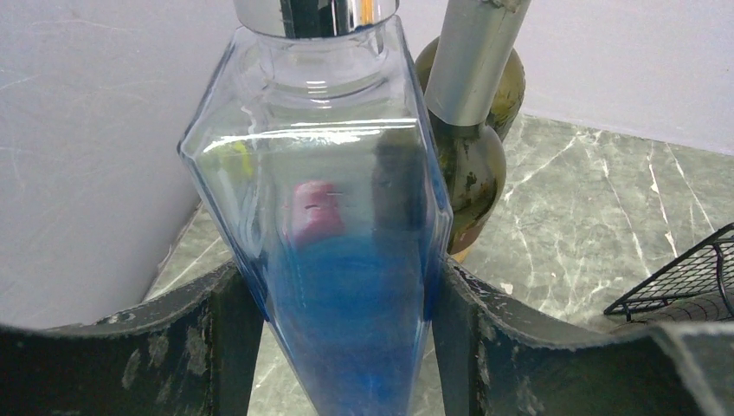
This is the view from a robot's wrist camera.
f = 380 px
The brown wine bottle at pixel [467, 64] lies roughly 84 mm from the fingertips.
